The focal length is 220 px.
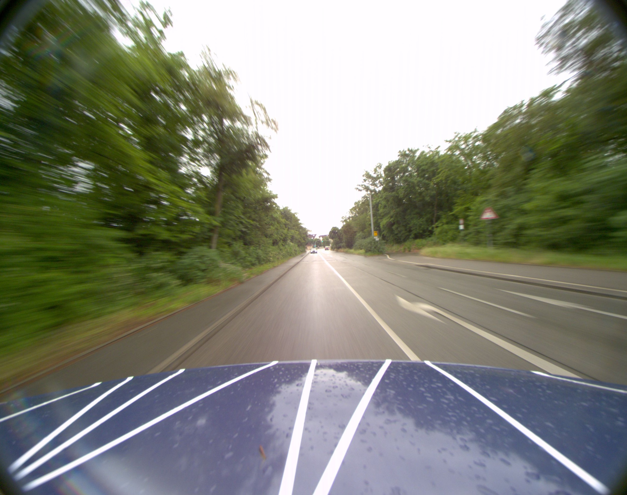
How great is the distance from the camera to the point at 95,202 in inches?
269

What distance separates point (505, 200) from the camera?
53.7ft

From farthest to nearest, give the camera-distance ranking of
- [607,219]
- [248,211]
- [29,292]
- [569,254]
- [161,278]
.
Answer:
[248,211]
[569,254]
[607,219]
[161,278]
[29,292]

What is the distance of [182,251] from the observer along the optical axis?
9.64 meters

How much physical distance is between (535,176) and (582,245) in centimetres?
595

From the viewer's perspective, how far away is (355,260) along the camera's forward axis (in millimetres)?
23646

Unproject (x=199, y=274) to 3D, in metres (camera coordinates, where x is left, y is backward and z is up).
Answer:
(4.76, -9.13, -1.02)

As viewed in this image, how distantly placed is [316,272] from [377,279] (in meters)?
5.27

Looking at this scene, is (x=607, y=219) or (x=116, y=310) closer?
(x=116, y=310)

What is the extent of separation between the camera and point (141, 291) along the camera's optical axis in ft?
20.6

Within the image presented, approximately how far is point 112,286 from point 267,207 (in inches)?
609

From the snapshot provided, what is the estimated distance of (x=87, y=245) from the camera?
5096 millimetres

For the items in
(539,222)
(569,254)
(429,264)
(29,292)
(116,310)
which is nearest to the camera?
(29,292)

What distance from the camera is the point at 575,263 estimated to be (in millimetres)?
8878

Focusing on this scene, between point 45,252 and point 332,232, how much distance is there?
68517 mm

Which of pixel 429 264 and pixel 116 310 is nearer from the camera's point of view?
pixel 116 310

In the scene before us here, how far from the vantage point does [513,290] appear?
7141 millimetres

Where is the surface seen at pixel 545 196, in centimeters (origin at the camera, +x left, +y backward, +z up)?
(-1213, -1159, 280)

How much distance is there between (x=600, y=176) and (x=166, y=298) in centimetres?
1701

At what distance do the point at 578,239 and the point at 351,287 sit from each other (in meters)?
10.3

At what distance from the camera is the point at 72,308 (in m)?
4.48

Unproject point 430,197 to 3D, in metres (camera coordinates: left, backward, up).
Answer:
(-19.54, -36.99, 8.85)

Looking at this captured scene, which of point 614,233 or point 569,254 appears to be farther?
point 569,254
